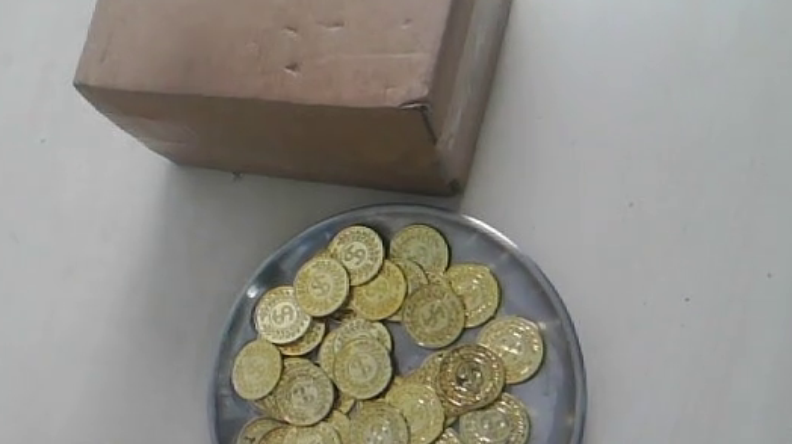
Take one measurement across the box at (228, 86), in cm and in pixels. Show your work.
Actual size ≈ 21.5 cm
Opposite edges: (76, 86), (488, 86)
Size in the image = 488 − 76 = 412 px
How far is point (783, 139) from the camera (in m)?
0.357
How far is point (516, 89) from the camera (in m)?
0.412
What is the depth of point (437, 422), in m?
0.381
